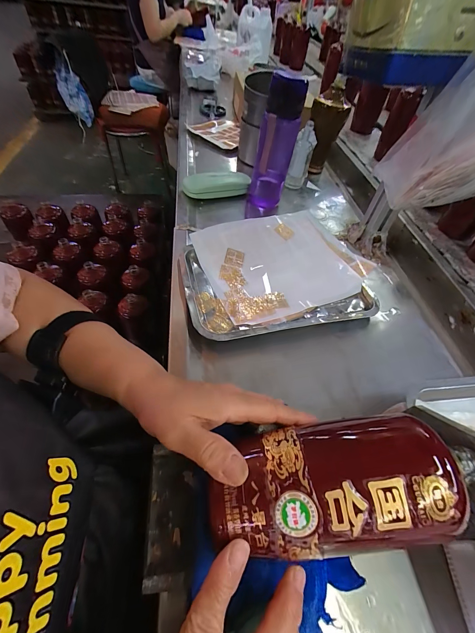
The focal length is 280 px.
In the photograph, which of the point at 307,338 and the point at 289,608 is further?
the point at 307,338

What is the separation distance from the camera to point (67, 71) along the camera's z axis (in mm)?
1179

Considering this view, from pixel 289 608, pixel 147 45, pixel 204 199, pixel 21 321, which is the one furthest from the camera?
pixel 147 45

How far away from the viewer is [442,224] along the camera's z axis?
23.57 inches

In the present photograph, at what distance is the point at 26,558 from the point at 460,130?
1.773 ft

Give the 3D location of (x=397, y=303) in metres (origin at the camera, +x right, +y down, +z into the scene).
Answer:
(0.278, -0.023, 0.479)

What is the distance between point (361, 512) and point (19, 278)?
36.5cm

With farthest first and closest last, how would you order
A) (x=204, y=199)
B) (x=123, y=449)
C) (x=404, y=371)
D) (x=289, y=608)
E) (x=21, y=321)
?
(x=204, y=199) → (x=404, y=371) → (x=123, y=449) → (x=21, y=321) → (x=289, y=608)

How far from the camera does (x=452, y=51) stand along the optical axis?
30.5cm

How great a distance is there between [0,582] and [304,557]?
0.168 m

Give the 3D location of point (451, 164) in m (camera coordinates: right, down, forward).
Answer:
(0.257, -0.183, 0.332)

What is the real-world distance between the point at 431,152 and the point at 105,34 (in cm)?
239.6

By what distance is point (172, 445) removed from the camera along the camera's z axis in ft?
0.645

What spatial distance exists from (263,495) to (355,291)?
15.02 inches

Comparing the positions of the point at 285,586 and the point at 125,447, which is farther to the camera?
the point at 125,447

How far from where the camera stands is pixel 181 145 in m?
0.839

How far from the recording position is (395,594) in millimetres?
241

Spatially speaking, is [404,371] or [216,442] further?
[404,371]

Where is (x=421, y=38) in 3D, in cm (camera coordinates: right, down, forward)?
(19.6, -29.6, 29.4)

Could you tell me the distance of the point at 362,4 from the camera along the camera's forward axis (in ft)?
1.046

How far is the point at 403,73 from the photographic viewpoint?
12.42 inches

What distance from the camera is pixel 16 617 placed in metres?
0.143

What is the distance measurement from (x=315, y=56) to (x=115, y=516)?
2.478 meters
